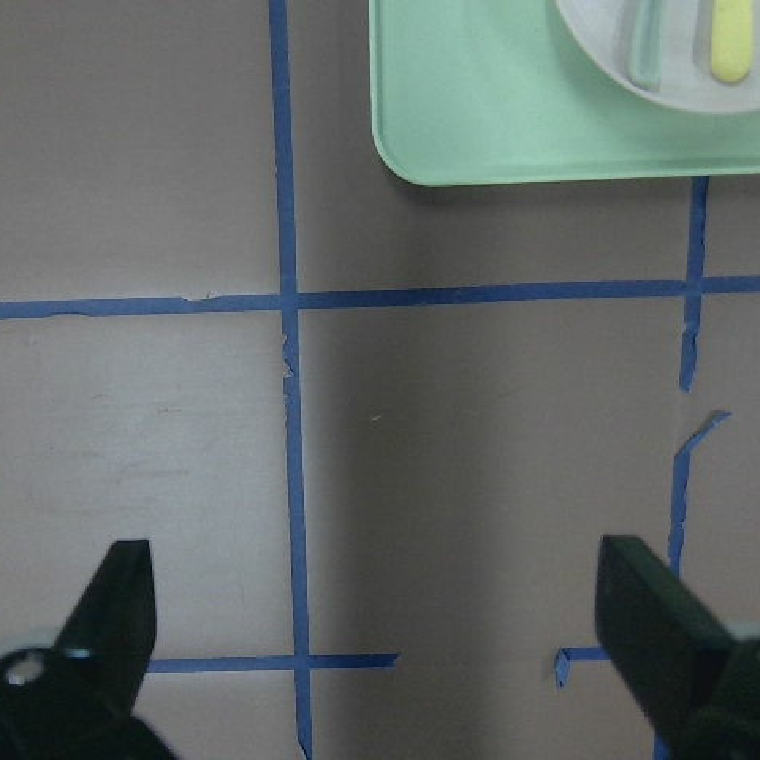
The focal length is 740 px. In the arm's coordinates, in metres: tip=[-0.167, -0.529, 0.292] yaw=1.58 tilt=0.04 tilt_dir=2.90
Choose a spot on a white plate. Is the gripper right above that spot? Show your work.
White plate: pixel (600, 24)
Where the gripper would land: (345, 360)
Offset right in the picture ≈ 0.146 m
Offset up in the picture ≈ 0.188 m
Picture right, in the arm's axes = (cos(yaw), sin(yaw)) = (cos(1.58), sin(1.58)) = (-0.009, 1.000)
Picture up, in the arm's axes = (-sin(yaw), cos(yaw)) = (-1.000, -0.009)
Move = offset right × picture right + offset up × picture up = 0.146 × (-0.009, 1.000) + 0.188 × (-1.000, -0.009) = (-0.189, 0.144) m
Goal = tip + move = (-0.167, -0.529) + (-0.189, 0.144) = (-0.356, -0.385) m
Distance to move = √((-0.189)² + 0.144²) = 0.238 m
Lined up (within 0.02 m)? 0.238 ≥ 0.02, so no
